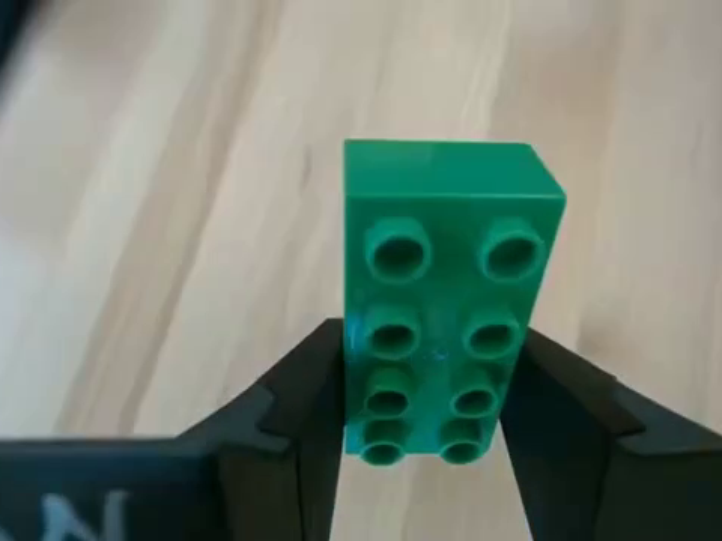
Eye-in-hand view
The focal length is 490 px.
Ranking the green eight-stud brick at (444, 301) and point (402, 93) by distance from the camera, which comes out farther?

point (402, 93)

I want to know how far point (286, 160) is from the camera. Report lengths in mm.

190 millimeters

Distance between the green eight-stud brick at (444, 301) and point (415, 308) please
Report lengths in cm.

0.5 centimeters

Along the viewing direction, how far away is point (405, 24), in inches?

8.1 inches

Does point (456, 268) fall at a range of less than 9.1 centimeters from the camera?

yes

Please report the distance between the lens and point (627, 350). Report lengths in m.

0.178 meters

